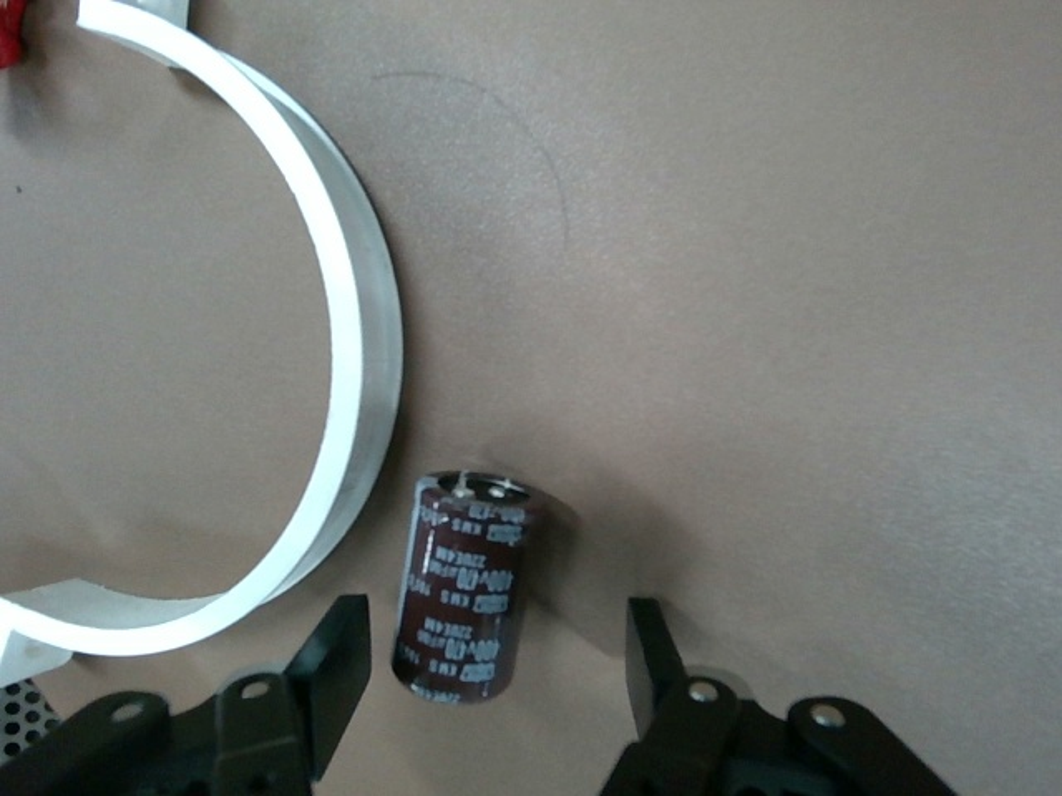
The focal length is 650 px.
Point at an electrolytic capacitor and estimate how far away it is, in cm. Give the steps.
Position in the image: (467, 581)
Endpoints: (447, 701), (485, 472)
Span in pixels = sqrt((485 - 447)^2 + (701 - 472)^2) = 232 px
Physical span: about 5.0 cm
Distance = focal length * physical span / span in pixels = 650 * 5.0 / 232 = 14.0 cm
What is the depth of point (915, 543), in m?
0.144
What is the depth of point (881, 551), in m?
0.146
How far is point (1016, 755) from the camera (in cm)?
14.4
